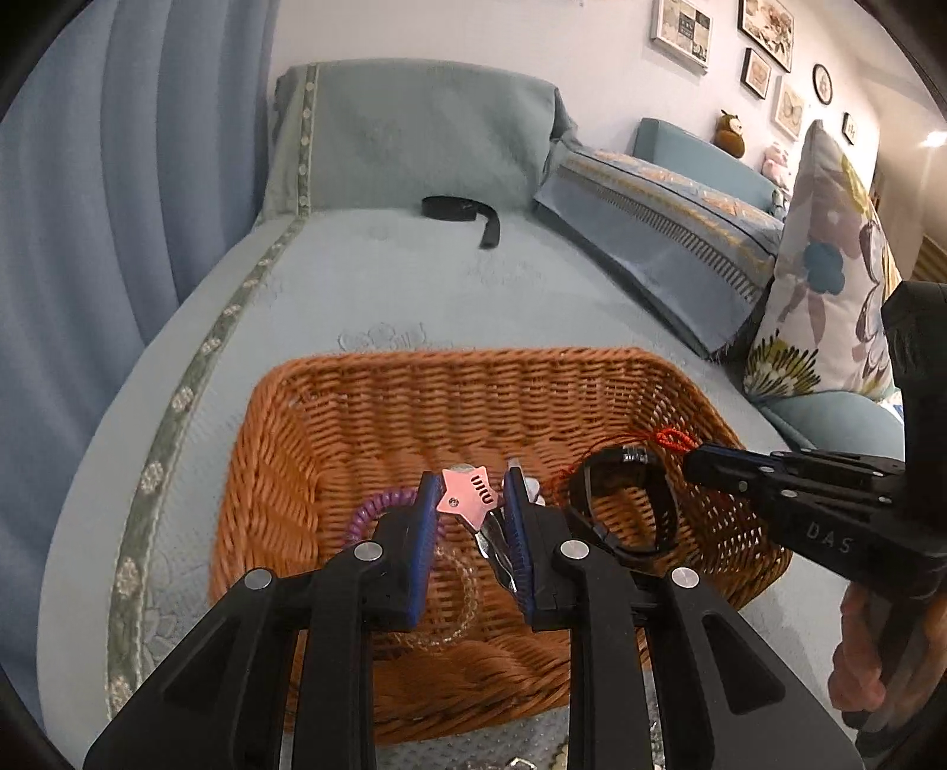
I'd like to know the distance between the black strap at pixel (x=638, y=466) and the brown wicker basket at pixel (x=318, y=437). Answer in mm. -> 189 millimeters
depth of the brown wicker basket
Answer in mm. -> 210 millimeters
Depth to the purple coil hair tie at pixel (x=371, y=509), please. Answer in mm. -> 179 millimeters
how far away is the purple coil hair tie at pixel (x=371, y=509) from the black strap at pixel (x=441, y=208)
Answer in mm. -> 793 millimeters
